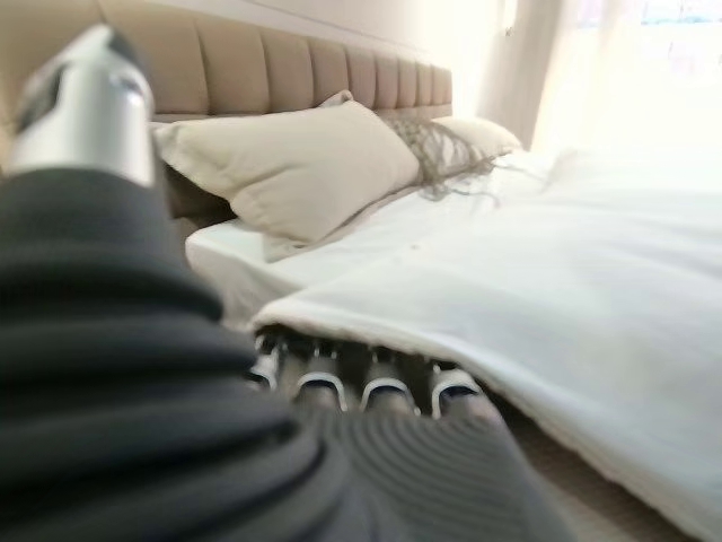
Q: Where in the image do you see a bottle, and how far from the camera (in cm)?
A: No bottle in view
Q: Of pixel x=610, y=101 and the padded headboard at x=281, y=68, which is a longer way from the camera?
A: Pixel x=610, y=101
